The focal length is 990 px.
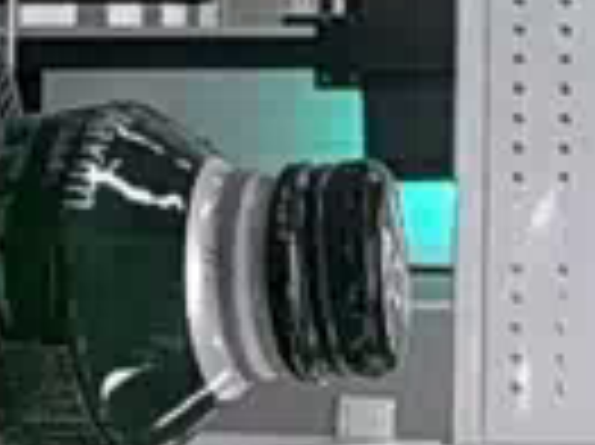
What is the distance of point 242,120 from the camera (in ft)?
7.493

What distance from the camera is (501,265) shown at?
51.8 cm

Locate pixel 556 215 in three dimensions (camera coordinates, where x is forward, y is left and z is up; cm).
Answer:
(51.9, -13.8, 0.3)

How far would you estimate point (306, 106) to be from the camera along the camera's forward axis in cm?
227.3

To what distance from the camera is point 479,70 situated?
20.95 inches

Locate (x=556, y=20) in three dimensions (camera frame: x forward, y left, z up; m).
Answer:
(0.532, -0.140, 0.108)

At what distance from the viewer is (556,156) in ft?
1.715

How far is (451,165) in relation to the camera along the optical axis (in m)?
1.577

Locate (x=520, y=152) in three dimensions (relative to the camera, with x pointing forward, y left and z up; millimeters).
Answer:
(526, -120, 37)

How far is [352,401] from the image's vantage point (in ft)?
6.976

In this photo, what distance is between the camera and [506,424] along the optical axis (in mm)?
508

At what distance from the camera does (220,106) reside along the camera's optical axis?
7.526 feet
